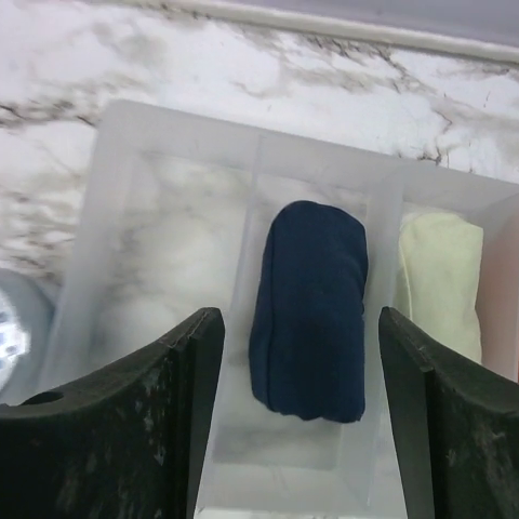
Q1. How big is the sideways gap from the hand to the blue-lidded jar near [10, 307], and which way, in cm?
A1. The side-to-side move that centers the gripper on the blue-lidded jar near [10, 307] is 11 cm left.

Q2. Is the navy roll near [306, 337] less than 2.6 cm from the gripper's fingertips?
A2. no

